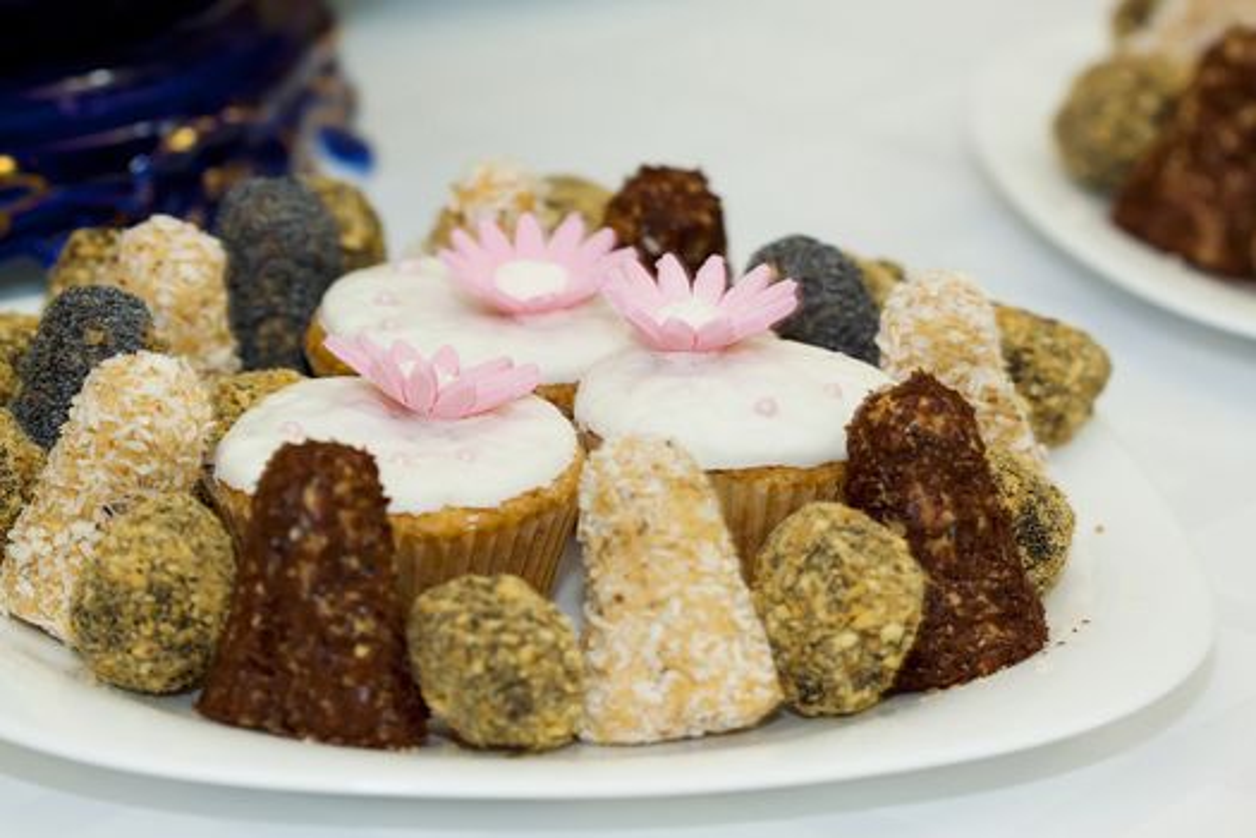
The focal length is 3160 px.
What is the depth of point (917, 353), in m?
0.630
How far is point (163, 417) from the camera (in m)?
0.589
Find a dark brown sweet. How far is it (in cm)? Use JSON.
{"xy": [946, 532], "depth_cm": 58.0}
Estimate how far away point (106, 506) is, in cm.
58.9
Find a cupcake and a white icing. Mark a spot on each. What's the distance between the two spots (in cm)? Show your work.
Cupcake: pixel (431, 458), depth: about 59.0 cm
White icing: pixel (405, 446), depth: about 59.2 cm
Gap in the image plane: about 0.5 cm
Depth gap = 59.2 - 59.0 = 0.2 cm
Total distance = sqrt(gap in the image plane^2 + depth gap^2) = sqrt(0.5^2 + 0.2^2) = 0.5 cm
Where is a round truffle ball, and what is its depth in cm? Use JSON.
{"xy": [838, 606], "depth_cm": 56.2}
